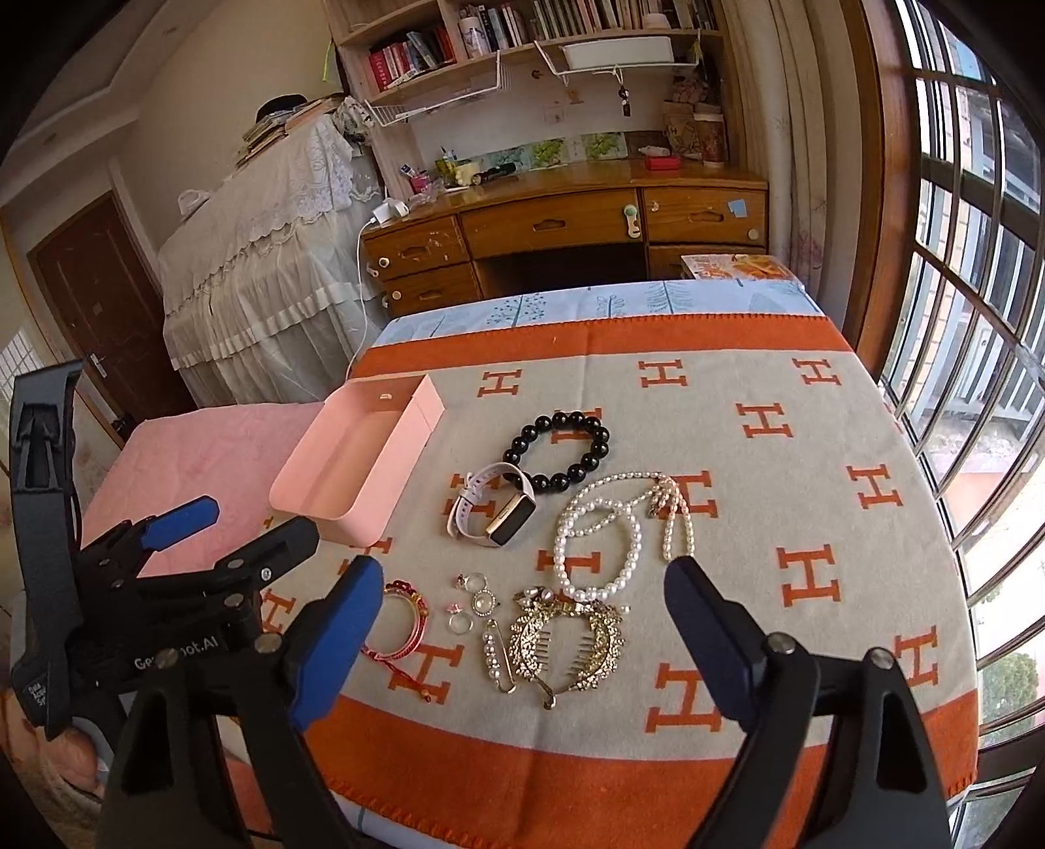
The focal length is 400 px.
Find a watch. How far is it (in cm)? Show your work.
Position in the image: (520, 508)
Edges: (459, 492), (530, 516)
Size in pixels = √((530 - 459)² + (516 - 492)²) = 75 px
True size ≈ 6.0 cm
Distance from the camera = focal length × true size / size in pixels = 400 × 6.0 / 75 = 32.0 cm
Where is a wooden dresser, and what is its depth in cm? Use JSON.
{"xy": [535, 231], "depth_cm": 96.6}
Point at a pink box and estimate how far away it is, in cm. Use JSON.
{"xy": [350, 467], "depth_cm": 40.1}
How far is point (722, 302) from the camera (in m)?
0.451
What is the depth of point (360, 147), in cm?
100.8
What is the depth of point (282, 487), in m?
0.355
